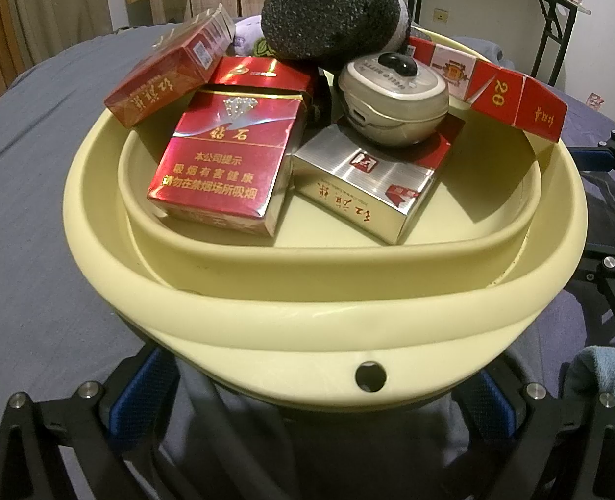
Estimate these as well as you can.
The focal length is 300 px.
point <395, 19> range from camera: 0.101 meters
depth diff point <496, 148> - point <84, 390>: 0.057 meters
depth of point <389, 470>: 0.079 meters
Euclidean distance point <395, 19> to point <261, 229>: 0.110 meters
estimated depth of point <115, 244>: 0.100 meters
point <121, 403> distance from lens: 0.063 meters
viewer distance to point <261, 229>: 0.111 meters
